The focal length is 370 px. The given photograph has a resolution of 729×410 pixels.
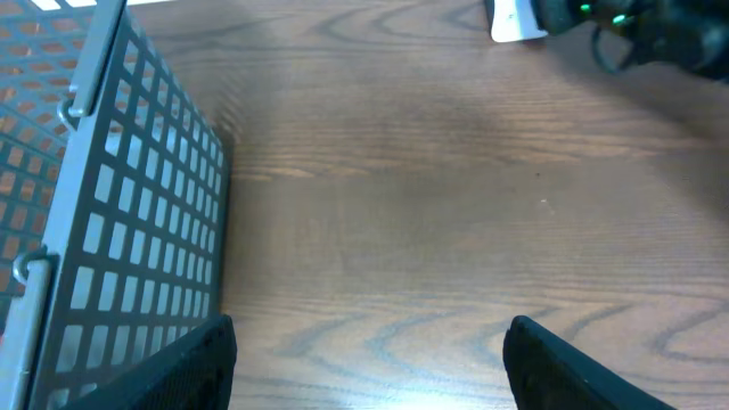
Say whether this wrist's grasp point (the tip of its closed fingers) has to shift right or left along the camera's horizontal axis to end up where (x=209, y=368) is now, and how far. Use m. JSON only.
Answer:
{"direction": "left", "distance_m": 0.036}

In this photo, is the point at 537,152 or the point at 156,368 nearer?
the point at 156,368

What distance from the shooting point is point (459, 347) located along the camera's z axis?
1.365 ft

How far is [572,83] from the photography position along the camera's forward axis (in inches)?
19.76

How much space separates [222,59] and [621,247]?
609mm

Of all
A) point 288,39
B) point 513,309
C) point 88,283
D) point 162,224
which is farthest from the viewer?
point 288,39

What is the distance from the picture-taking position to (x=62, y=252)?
0.666ft

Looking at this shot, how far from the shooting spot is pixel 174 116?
1.153 feet

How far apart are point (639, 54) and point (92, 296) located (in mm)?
435

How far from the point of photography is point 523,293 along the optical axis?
428mm

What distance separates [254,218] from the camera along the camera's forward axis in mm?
486

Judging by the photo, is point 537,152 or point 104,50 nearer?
point 104,50

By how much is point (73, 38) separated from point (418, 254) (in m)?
0.413

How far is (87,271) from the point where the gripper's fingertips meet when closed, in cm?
21.7

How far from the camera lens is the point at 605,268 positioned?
428 millimetres

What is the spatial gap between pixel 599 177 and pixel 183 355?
0.510 meters

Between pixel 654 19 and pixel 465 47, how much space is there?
28.7 cm

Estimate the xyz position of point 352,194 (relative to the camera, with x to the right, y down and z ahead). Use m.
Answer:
(-0.019, -0.015, 0.483)

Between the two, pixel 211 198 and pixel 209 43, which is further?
pixel 209 43

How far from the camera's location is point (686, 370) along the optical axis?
0.390m

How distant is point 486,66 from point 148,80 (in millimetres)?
424

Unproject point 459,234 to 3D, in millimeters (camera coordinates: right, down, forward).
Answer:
(113, 35, 454)

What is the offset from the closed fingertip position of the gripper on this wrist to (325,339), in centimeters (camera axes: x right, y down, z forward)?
(-4.8, 12.3, 33.6)

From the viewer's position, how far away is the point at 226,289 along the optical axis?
46.0cm

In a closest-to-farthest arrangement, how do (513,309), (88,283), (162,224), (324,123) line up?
(88,283)
(162,224)
(513,309)
(324,123)

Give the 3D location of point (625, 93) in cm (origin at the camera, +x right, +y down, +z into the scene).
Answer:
(34.6, -14.9, 49.0)

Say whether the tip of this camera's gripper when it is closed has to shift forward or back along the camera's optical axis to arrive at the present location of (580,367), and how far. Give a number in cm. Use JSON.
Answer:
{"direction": "back", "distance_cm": 2.9}
